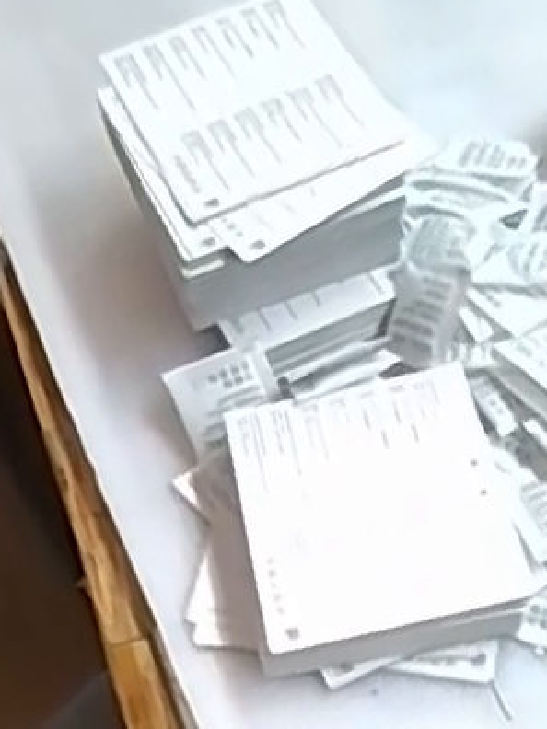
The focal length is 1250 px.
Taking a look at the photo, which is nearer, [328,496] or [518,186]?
[328,496]

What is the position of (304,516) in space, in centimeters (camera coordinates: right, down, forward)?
(1.1, 5.3, 43.5)

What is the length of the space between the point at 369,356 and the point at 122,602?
0.428 feet

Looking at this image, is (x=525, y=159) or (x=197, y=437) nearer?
(x=197, y=437)

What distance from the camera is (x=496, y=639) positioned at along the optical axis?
1.380 feet

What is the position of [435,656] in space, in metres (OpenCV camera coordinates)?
(0.056, 0.100, 0.420)

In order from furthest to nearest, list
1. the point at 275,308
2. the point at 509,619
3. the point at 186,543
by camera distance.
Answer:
the point at 275,308 → the point at 186,543 → the point at 509,619

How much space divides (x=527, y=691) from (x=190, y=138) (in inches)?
9.85

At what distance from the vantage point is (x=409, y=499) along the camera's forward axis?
0.433 meters

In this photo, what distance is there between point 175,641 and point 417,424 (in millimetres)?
117

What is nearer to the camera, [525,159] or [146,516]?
[146,516]

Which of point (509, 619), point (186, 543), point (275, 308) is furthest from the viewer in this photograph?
point (275, 308)

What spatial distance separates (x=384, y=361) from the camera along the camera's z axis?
472 mm

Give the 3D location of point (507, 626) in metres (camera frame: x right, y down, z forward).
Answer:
(0.080, 0.090, 0.420)

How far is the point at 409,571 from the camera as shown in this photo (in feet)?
1.357

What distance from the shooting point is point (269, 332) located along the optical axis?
1.654ft

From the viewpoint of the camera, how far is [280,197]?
1.641 ft

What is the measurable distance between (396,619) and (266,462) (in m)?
0.081

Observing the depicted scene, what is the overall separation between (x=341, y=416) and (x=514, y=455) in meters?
0.070

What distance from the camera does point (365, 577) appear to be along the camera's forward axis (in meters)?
0.416

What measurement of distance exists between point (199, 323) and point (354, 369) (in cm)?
7.0

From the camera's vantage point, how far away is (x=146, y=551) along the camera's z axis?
1.544ft

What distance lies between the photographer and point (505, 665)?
418 millimetres
